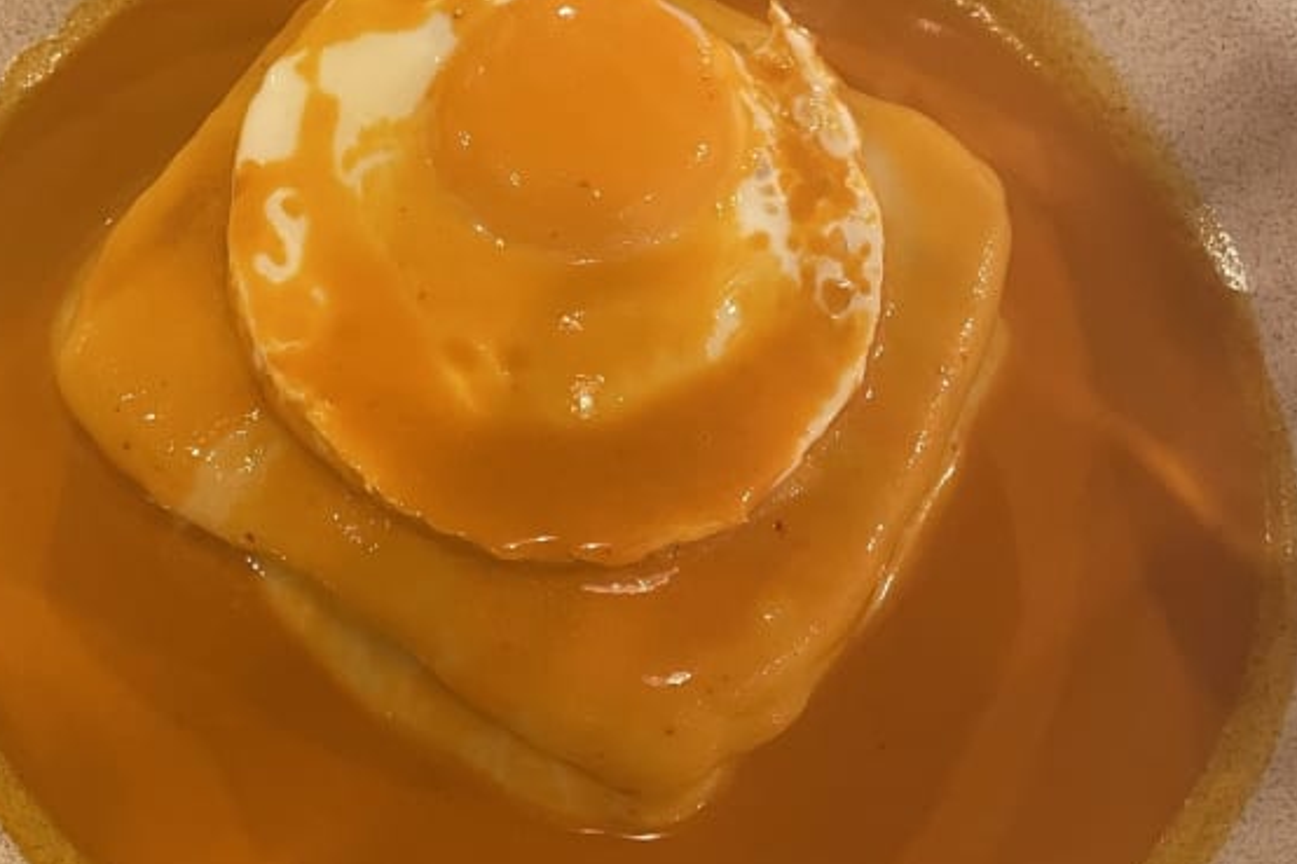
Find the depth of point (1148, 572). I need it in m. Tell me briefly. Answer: 0.38 meters from the camera.
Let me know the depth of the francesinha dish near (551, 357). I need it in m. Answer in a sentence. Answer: It's roughly 0.37 meters from the lens.
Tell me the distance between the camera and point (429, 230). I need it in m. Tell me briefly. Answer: Maybe 0.38 meters.
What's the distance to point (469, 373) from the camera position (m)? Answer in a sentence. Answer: The depth is 0.37 meters.
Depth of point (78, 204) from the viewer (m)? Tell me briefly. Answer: 0.42 meters from the camera.
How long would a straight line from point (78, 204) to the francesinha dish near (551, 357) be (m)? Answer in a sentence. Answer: It comes to 0.09 meters.
